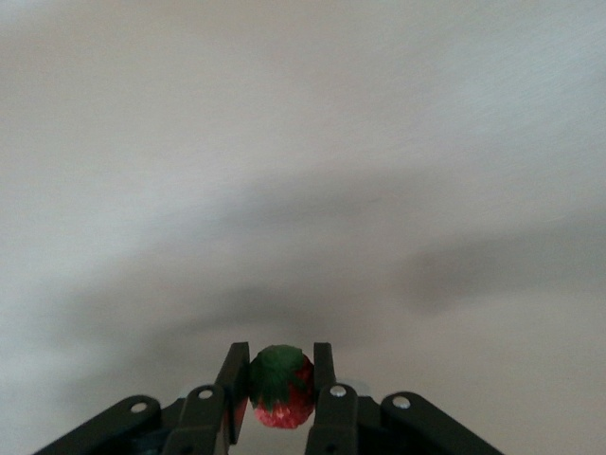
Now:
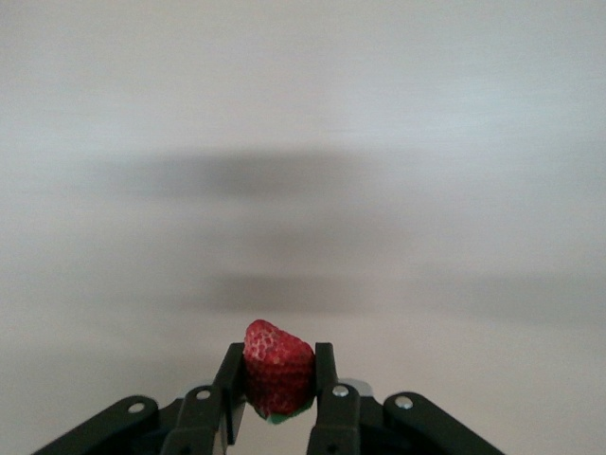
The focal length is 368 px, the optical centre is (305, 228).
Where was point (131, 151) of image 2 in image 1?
[490, 123]
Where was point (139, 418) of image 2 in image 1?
on the gripper
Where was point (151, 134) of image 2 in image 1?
[520, 92]
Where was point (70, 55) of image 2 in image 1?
[392, 32]
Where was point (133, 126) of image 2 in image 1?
[490, 91]
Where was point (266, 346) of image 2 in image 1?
moved
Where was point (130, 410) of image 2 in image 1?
on the gripper
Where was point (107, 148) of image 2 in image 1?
[454, 130]
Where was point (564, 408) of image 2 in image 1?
out of view
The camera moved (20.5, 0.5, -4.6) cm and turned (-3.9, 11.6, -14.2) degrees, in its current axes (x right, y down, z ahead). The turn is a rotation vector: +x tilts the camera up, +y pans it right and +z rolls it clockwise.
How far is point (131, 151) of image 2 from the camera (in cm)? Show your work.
Same point in image 1: (490, 123)
Lens distortion: small
Without the rotation = (490, 123) rotated by (3.9, -11.6, 14.2) degrees = (428, 142)
Parallax in x = 428 - 131 = 297 px
Pixels from centre = 428 - 305 = 123 px
Depth = (focal length × move right - pixels from centre × move ahead) / parallax = (368 × 20.5 - 123 × (-4.6)) / 297 = (7544 - (-565.8)) / 297 = 8109.8 / 297 = 27.3 cm
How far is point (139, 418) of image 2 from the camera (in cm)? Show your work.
Same point in image 1: it moves with the camera, so can't triangulate
Depth by eye ≈ 10.4 cm
